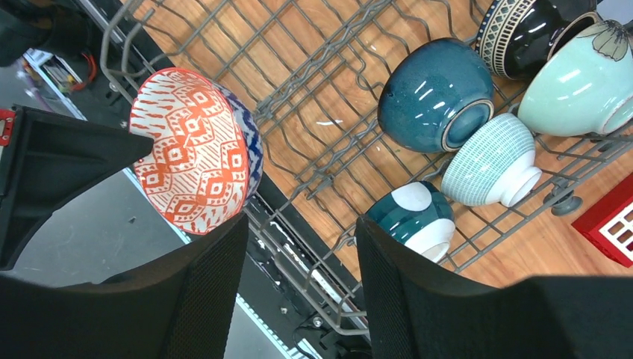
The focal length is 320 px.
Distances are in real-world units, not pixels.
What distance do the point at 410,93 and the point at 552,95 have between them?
13.6 cm

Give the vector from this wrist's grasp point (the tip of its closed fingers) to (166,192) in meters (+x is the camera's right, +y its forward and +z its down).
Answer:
(-0.113, 0.109, -0.008)

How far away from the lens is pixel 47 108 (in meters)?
0.459

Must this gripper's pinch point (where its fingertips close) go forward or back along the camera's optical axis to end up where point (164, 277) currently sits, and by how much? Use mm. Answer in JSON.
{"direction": "back", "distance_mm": 74}

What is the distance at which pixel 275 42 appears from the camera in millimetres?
410

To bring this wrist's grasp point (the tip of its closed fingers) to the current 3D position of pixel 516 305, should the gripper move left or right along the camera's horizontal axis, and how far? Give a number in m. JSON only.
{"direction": "right", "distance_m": 0.029}

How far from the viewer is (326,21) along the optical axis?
15.70 inches

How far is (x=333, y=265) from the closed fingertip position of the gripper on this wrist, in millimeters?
322

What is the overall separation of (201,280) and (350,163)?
1.123 feet

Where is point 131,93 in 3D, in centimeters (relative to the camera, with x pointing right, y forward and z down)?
(-25.1, 44.0, -11.7)

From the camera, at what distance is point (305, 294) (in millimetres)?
441

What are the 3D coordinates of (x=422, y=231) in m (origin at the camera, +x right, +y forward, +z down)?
(0.108, 0.318, 0.053)

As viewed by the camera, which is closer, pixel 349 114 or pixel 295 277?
pixel 349 114

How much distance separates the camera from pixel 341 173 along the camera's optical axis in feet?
1.407

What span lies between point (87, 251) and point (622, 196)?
2.378ft

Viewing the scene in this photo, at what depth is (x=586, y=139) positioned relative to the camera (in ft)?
1.180

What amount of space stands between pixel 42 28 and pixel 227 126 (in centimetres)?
28.3

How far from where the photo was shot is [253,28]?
40.6 centimetres

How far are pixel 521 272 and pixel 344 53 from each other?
0.369 metres

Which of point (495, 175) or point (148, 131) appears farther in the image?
point (495, 175)

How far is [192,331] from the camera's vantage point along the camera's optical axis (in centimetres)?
8.1

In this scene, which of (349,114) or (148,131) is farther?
(349,114)

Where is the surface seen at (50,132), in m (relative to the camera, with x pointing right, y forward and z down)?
(-0.171, 0.206, -0.030)

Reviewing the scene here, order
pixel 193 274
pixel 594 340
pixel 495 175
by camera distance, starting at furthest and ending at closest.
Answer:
pixel 495 175, pixel 193 274, pixel 594 340

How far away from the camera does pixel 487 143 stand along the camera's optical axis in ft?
1.014

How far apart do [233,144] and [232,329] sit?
0.353 metres

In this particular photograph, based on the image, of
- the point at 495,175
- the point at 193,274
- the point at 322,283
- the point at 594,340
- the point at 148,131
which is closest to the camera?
the point at 594,340
